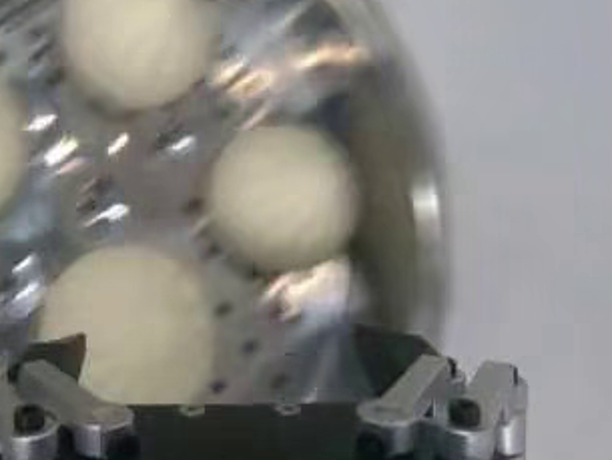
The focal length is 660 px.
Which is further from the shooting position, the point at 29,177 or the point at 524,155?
the point at 524,155

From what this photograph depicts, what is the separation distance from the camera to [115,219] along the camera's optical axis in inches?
11.78

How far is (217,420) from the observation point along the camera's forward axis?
160 mm

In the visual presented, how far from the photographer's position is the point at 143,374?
9.97 inches

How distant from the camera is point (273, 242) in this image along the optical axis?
310mm

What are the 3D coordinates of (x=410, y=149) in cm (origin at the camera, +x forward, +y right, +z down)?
(31.0, 4.6, -3.7)

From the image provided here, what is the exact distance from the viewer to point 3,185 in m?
0.251

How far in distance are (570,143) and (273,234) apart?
0.865 ft

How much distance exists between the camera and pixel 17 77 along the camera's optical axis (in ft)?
0.950

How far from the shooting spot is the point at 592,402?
44.9 cm

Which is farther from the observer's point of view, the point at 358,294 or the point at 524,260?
the point at 524,260

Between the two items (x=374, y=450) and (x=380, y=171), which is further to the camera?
(x=380, y=171)

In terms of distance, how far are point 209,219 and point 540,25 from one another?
31.7cm

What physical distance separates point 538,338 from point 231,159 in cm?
27.5

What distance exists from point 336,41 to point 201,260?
126 millimetres

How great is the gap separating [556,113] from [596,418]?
0.201 m

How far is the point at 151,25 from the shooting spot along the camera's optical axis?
0.917ft

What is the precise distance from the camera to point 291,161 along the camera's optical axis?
0.314 m

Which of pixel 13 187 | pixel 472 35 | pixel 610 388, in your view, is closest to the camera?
pixel 13 187

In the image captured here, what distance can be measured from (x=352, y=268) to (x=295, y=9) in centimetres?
13.1

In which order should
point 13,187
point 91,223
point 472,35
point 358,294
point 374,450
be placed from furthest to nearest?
point 472,35 → point 358,294 → point 91,223 → point 13,187 → point 374,450

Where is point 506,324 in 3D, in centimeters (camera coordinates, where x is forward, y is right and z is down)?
(50.6, 13.9, 6.6)

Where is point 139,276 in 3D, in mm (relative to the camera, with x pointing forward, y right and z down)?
(251, -65, 18)
